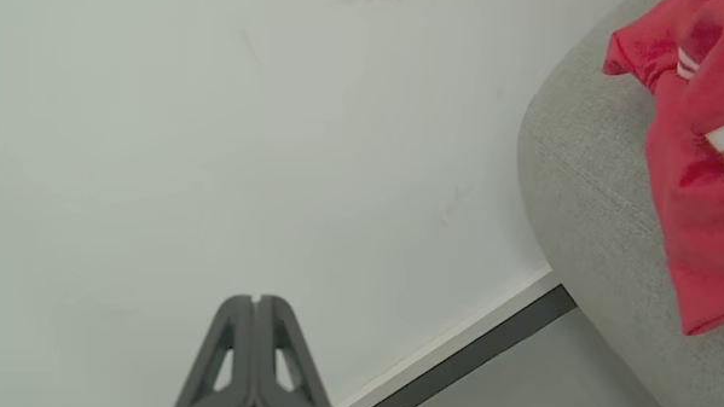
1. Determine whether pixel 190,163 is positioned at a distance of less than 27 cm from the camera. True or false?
false
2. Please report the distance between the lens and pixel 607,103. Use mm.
The camera is 380 mm from pixel 607,103.
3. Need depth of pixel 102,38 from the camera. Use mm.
Pixel 102,38 sits about 518 mm away.
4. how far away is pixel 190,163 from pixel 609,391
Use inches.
Just about 19.4 in.
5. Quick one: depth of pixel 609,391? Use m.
I'd estimate 0.636 m.
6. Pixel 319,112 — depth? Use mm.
About 585 mm from the camera.
